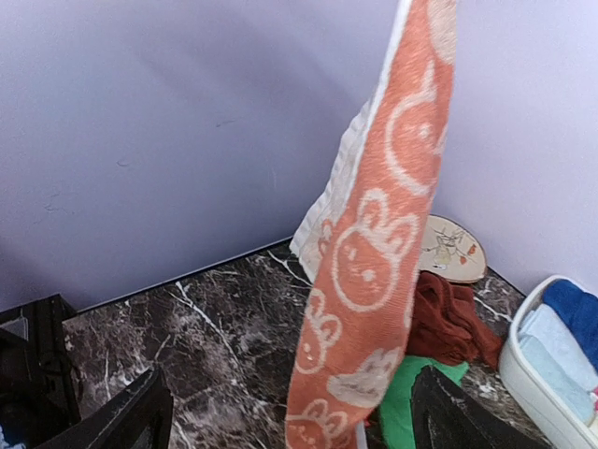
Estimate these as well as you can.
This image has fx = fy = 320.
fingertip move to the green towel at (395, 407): right 121 mm, down 238 mm, forward 132 mm
